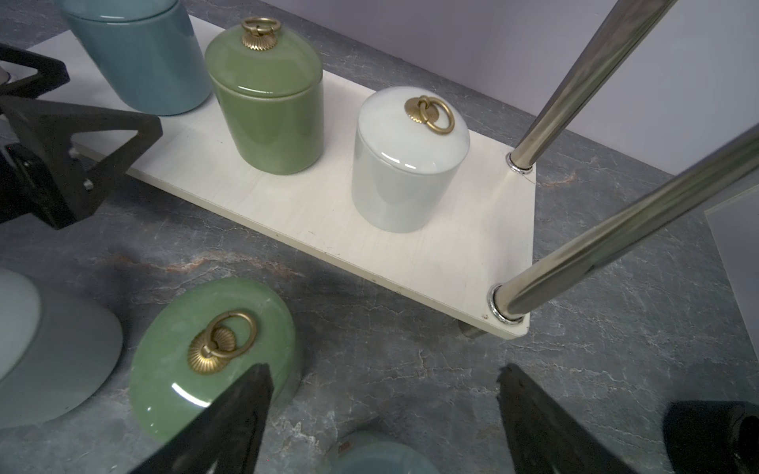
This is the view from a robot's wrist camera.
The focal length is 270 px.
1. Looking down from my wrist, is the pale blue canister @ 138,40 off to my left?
Yes
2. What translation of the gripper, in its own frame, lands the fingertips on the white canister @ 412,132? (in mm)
The fingertips will meet the white canister @ 412,132 after a gripper-frame move of 17 mm right, 66 mm up and 102 mm forward.
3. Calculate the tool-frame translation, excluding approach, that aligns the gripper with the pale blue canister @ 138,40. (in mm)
It's 174 mm left and 116 mm up in the gripper's frame.
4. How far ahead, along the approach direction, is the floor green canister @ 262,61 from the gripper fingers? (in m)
I'd say 0.132 m.
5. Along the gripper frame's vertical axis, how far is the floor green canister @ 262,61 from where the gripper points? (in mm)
Move 102 mm up.
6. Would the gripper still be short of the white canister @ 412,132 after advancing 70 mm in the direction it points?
Yes
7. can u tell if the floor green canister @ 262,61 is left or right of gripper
left
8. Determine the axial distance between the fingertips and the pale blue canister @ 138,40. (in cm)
The pale blue canister @ 138,40: 15.9 cm.
